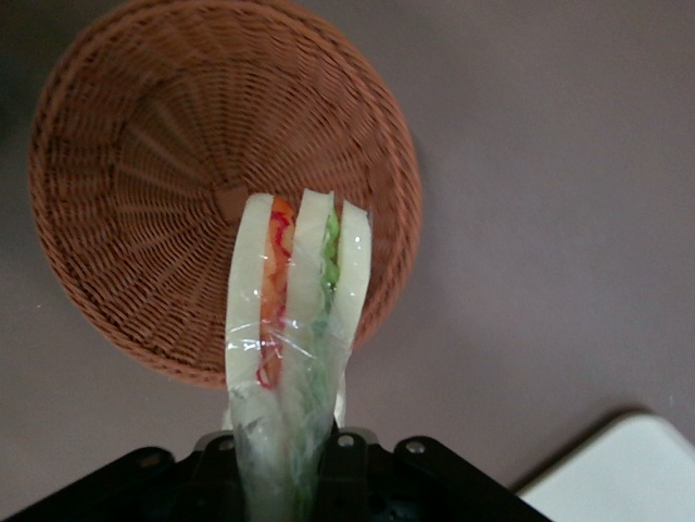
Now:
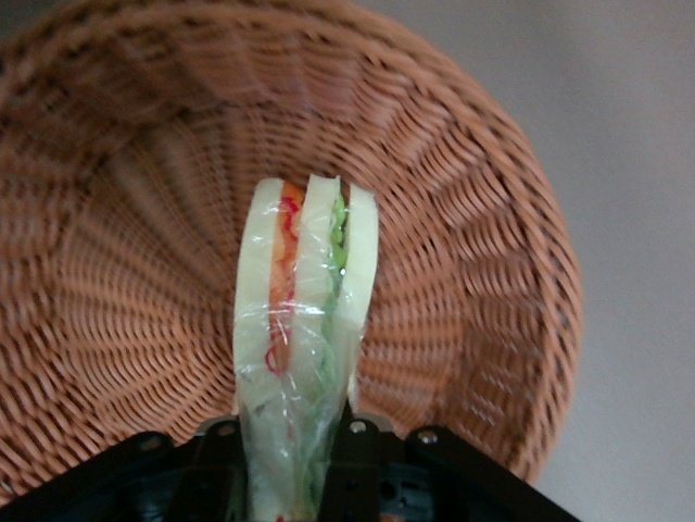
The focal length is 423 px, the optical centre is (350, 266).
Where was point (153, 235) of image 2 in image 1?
[161, 161]
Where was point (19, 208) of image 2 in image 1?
[85, 164]
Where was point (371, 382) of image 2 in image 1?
hidden
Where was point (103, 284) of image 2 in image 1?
[142, 202]
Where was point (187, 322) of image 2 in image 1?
[193, 211]
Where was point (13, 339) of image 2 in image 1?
[101, 246]
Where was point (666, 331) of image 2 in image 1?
[512, 138]
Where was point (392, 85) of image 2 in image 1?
[256, 23]
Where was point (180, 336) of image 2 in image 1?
[193, 222]
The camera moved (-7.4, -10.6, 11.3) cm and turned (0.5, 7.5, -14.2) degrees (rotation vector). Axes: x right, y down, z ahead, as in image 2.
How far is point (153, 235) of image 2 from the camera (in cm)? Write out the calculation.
Match in image 1: (161, 161)
Lens distortion: small
With the camera's turn undone = (161, 161) rotated by (-0.5, -7.5, 14.2) degrees = (126, 105)
Disparity in y = 105 − 235 = -130 px
Pixels from centre = 105 − 266 = -161 px
Depth = (focal length × move down − pixels from centre × move ahead) / disparity = (423 × (-10.6) − (-161) × 11.3) / (-130) = (-4483.8 − (-1819.3)) / (-130) = -2664.5 / (-130) = 20.5 cm
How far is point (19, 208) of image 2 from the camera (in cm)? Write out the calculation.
Match in image 1: (85, 164)
Lens distortion: small
With the camera's turn undone = (85, 164) rotated by (-0.5, -7.5, 14.2) degrees = (39, 84)
Disparity in y = 84 − 208 = -124 px
Pixels from centre = 84 − 266 = -182 px
Depth = (focal length × move down − pixels from centre × move ahead) / disparity = (423 × (-10.6) − (-182) × 11.3) / (-124) = (-4483.8 − (-2056.6)) / (-124) = -2427.2 / (-124) = 19.6 cm
